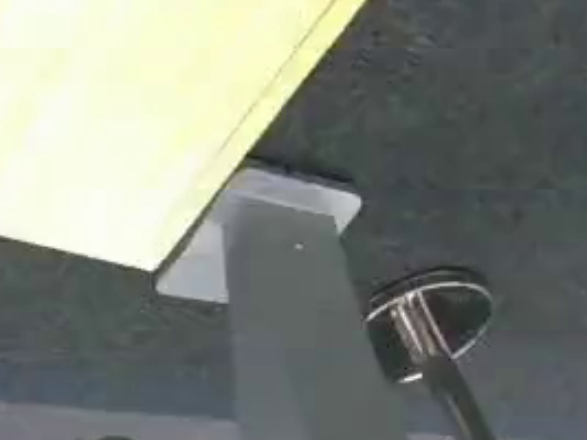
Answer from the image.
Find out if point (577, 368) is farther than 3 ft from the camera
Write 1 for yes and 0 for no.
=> 1
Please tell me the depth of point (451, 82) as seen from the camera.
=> Point (451, 82) lies at roughly 5.5 ft from the camera.
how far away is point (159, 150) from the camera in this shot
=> The z-distance from the camera to point (159, 150) is 1.7 ft.
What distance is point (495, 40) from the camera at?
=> From where the picture was taken, point (495, 40) is about 5.3 ft away.
